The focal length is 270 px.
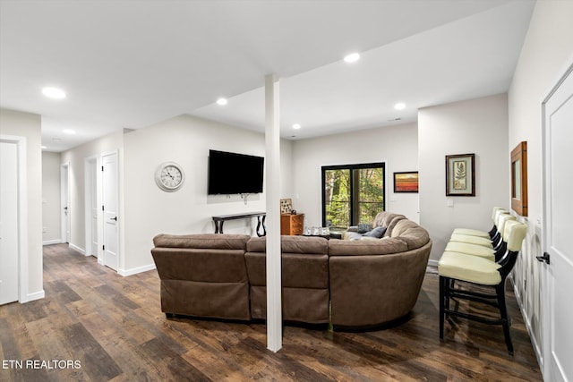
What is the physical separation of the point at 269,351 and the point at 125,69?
267 centimetres

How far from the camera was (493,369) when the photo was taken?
1979 mm

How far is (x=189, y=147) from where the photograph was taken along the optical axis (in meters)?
5.04

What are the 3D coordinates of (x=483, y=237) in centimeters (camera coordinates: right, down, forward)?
(262, 62, 355)

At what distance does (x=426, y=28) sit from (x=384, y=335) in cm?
248

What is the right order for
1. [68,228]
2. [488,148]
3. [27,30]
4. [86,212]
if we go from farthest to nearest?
[68,228], [86,212], [488,148], [27,30]

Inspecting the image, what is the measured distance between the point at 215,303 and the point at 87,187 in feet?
15.4

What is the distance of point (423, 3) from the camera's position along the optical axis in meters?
1.45

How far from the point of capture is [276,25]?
5.49ft

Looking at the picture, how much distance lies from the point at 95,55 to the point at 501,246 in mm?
4117

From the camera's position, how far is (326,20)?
162 cm

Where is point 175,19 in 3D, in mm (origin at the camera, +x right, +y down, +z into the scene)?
(-668, -1039, 1616)

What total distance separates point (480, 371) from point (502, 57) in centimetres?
303

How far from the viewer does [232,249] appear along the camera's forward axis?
2625mm

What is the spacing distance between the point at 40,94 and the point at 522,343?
516 centimetres

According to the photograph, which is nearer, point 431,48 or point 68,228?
point 431,48

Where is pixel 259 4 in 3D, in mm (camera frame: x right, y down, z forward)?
(-151, -1034, 1478)

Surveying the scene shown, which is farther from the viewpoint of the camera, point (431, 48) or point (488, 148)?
point (488, 148)

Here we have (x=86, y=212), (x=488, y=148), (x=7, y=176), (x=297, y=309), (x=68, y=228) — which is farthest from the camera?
(x=68, y=228)

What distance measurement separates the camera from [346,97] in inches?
157

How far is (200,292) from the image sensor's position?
272 cm

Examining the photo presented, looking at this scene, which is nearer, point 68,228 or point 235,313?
point 235,313

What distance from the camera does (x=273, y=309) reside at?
226 centimetres
